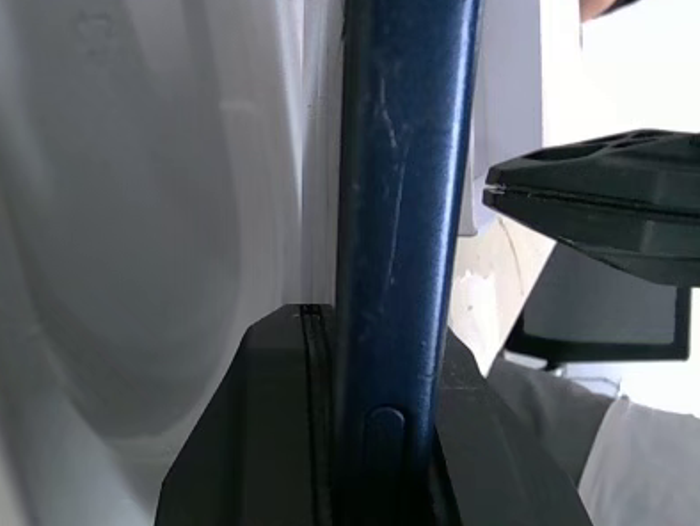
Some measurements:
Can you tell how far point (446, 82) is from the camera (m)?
About 0.058 m

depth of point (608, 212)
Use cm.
About 15.3 cm

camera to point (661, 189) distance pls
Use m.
About 0.152 m

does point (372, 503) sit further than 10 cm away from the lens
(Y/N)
N

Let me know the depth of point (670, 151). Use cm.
About 15.4 cm

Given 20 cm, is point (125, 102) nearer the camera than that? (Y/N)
Y

